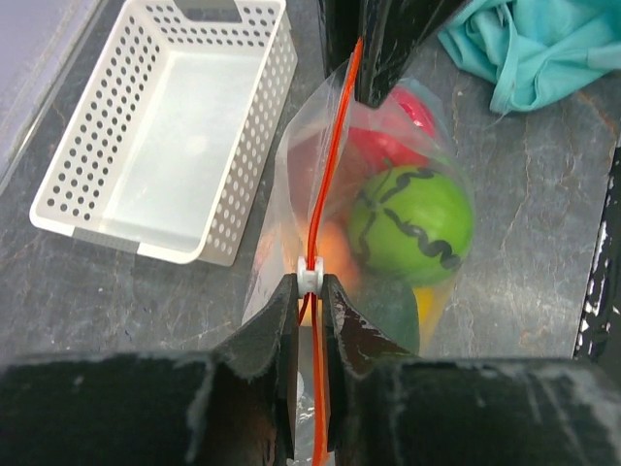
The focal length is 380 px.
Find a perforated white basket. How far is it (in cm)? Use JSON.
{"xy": [153, 174], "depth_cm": 46.3}
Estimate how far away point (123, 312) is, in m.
0.422
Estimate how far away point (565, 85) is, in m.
0.351
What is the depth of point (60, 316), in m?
0.439
